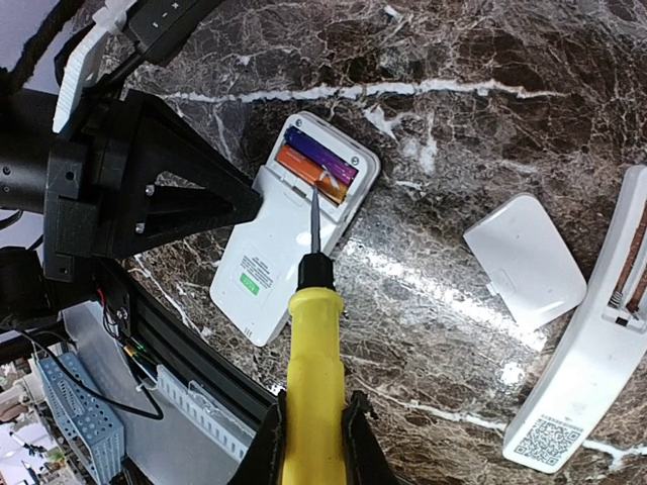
[request] Depth check: is the surface at column 225, row 46 in front of the surface at column 552, row 221 from the camera's point of view?
A. No
B. Yes
[reply] A
[request] How far is the surface at column 555, row 386 located from the surface at column 552, row 221?
A. 7.2 centimeters
B. 3.5 centimeters
C. 0.8 centimeters
D. 1.7 centimeters
[reply] A
[request] Okay, the surface at column 35, row 332 versus the surface at column 530, row 108: which one's closer to the camera?
A. the surface at column 35, row 332
B. the surface at column 530, row 108
[reply] B
[request] How far away does the surface at column 255, row 57 sit from the point where this was shot?
A. 3.9 centimeters
B. 8.4 centimeters
C. 18.4 centimeters
[reply] C
[request] Between the surface at column 145, row 305 and the surface at column 555, row 386, what's closest to the camera?
A. the surface at column 145, row 305
B. the surface at column 555, row 386
[reply] B
[request] distance from the surface at column 35, row 332 to the surface at column 225, row 46?
A. 16.4 centimeters
B. 32.1 centimeters
C. 8.4 centimeters
D. 62.9 centimeters
[reply] D
